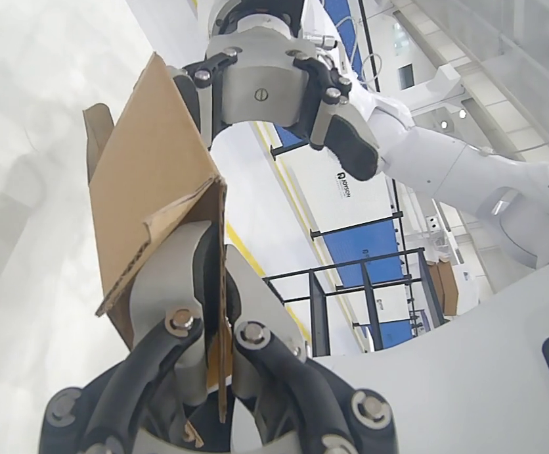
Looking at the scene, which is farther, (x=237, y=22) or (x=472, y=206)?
(x=472, y=206)

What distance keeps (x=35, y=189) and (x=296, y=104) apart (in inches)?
9.34

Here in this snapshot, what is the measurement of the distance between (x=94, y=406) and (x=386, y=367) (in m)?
0.45

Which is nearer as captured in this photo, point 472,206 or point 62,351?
point 62,351

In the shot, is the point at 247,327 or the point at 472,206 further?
the point at 472,206

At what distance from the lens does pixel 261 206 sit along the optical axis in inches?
111.30

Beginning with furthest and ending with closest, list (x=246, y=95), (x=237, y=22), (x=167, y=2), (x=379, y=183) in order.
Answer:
(x=379, y=183), (x=167, y=2), (x=237, y=22), (x=246, y=95)

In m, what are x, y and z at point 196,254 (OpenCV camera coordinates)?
(-0.026, 0.009, 0.102)

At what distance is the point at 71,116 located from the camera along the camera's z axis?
1.040 feet

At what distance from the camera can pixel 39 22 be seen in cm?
29.9

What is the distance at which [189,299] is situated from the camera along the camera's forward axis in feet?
0.29

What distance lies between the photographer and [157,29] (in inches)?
72.53

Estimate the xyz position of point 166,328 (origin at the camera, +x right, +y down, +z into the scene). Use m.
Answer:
(-0.029, 0.027, 0.079)

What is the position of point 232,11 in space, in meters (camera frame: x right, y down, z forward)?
(-0.031, -0.162, 0.241)

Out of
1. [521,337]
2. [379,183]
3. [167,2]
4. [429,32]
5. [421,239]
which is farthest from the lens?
[429,32]

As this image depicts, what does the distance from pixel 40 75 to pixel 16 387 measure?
294mm

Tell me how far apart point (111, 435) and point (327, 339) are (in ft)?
6.99

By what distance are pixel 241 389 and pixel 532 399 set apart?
1.107ft

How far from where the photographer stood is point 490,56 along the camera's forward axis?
5.12 meters

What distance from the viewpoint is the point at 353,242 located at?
423.2cm

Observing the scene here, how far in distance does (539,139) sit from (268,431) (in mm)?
5798

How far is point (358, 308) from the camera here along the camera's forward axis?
4.47 metres

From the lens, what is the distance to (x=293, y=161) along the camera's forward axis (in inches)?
145.67
